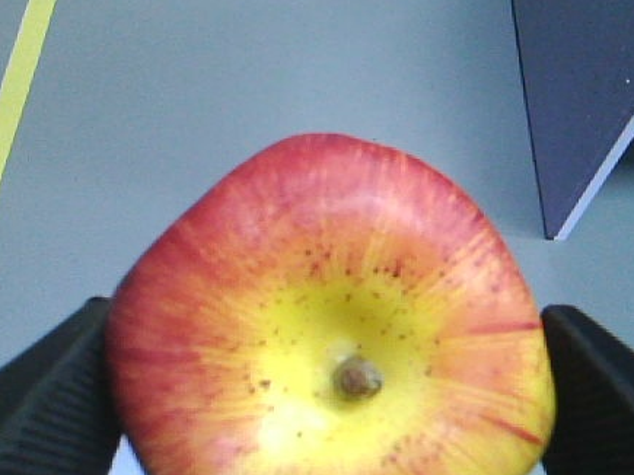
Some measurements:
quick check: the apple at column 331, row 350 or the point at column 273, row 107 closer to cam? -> the apple at column 331, row 350
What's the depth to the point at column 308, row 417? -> roughly 4.4 inches
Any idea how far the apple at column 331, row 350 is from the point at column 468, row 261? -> roughly 1.0 inches
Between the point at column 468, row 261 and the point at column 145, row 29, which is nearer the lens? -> the point at column 468, row 261
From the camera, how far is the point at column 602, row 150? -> roughly 38.8 inches
